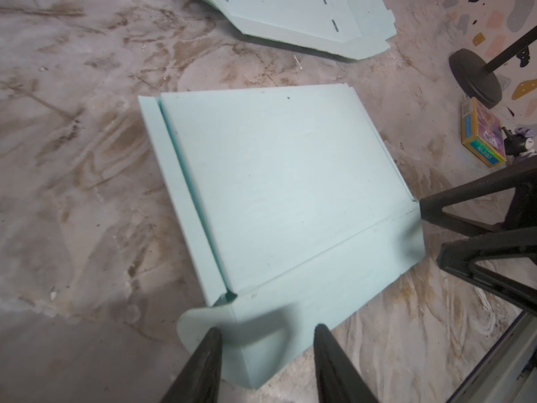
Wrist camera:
To be in line with the box seen at 483,140, the fingertips should slide 30 centimeters to the right.
From the hand camera's perspective, the box seen at 483,140 is offset from the gripper centerline by 3 centimeters up.
Ignoring sideways offset, the box seen at 483,140 is ahead of the fingertips along the gripper's axis by 25 centimeters.
